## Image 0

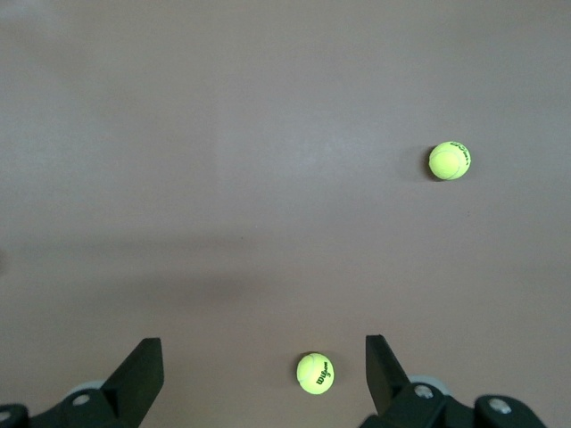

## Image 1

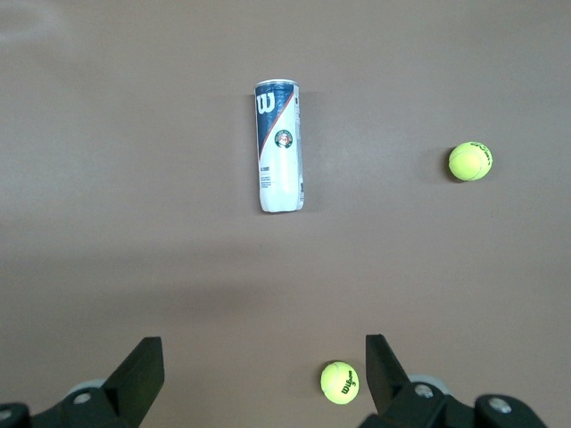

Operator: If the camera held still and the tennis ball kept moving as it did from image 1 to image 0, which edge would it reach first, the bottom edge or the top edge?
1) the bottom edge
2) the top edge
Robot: 1
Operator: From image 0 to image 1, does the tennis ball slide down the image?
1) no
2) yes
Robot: 1
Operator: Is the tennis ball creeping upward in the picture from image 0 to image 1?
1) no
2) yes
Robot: 2
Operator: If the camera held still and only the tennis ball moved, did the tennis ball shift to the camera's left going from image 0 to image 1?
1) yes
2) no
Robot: 2
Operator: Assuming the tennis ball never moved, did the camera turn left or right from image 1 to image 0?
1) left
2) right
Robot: 2
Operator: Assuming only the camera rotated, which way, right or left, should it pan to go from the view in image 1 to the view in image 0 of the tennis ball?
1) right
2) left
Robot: 1
